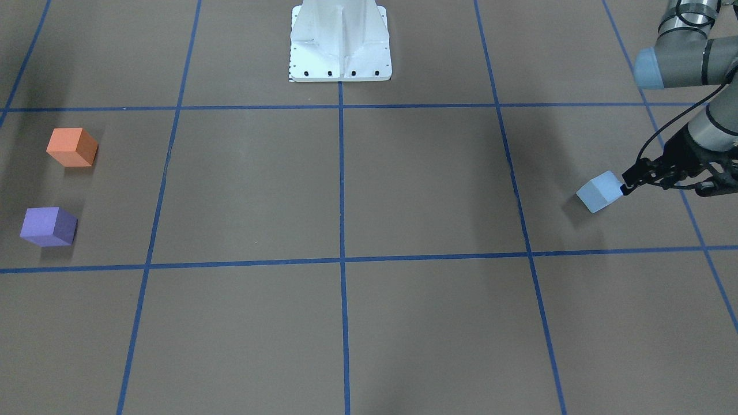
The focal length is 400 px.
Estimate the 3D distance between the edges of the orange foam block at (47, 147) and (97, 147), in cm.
8.8
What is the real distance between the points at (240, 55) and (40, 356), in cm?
79.4
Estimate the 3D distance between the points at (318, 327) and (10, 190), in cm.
73.2
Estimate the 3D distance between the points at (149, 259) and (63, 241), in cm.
17.1
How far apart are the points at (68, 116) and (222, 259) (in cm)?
54.3
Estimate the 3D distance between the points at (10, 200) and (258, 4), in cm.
77.1
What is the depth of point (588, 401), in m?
0.747
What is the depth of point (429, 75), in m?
1.060
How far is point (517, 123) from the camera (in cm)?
100.8
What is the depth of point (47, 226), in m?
0.773
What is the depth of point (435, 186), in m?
0.920
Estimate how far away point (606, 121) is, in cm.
102.0
